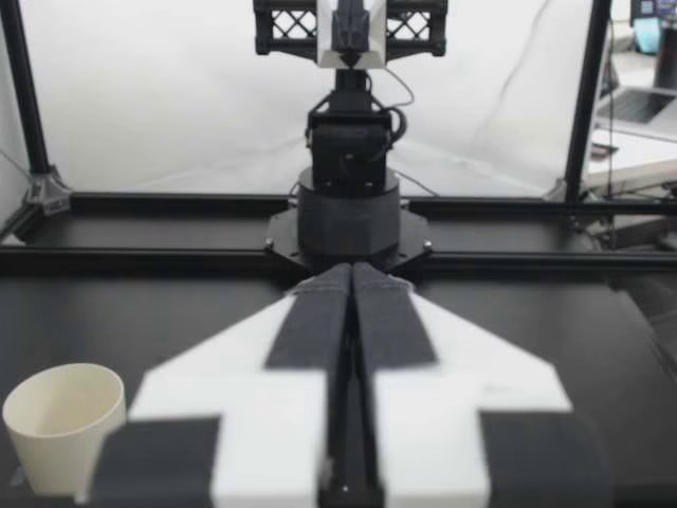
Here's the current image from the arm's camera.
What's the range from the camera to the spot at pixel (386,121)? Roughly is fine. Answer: 63 cm
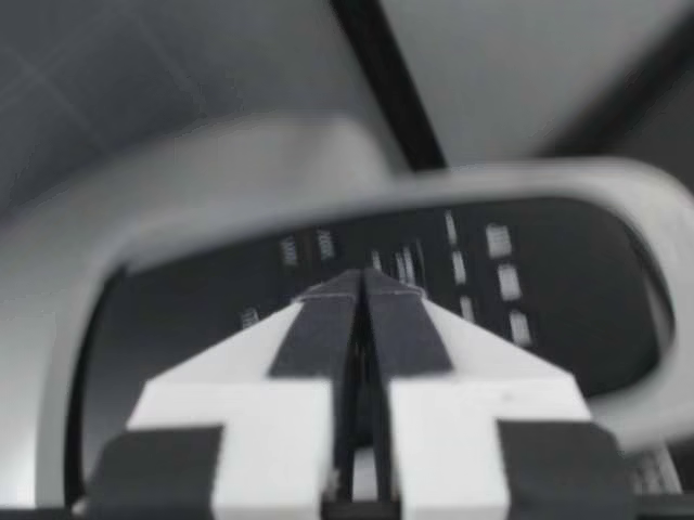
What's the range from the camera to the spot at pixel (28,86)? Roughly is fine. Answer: 30 cm
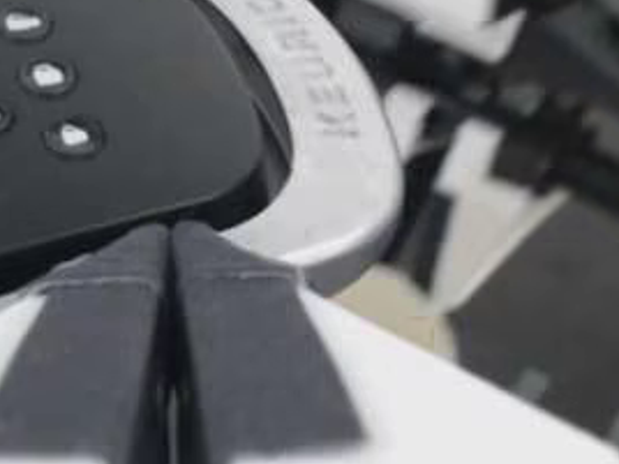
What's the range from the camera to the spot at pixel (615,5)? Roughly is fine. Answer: 65 cm
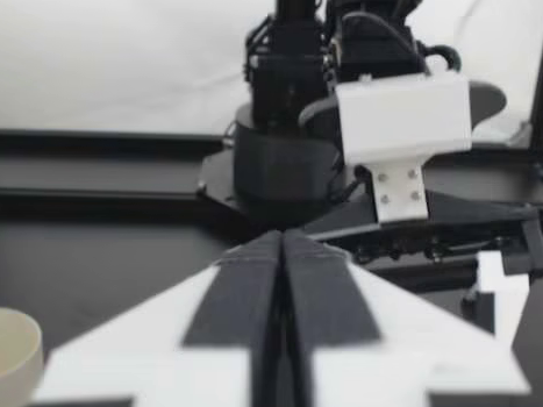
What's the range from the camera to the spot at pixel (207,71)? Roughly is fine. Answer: 87 cm
